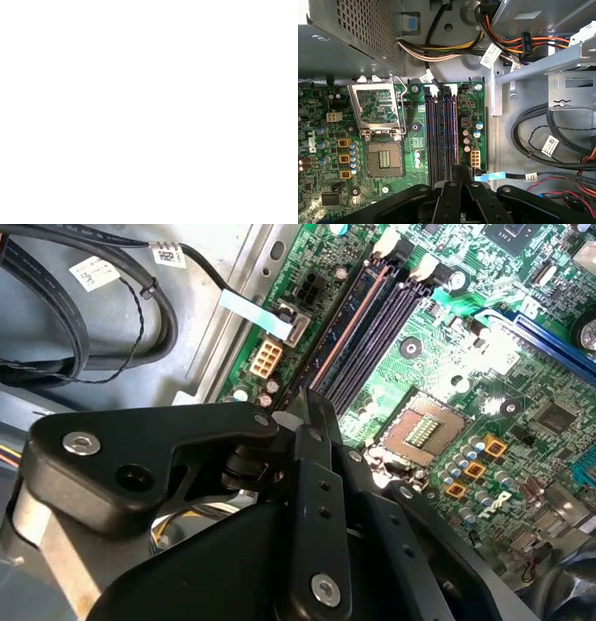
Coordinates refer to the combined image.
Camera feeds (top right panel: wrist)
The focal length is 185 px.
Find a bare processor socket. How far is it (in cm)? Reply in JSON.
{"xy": [384, 158], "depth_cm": 21.5}
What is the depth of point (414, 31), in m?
0.215
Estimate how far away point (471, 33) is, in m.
0.216
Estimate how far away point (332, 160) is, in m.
0.216
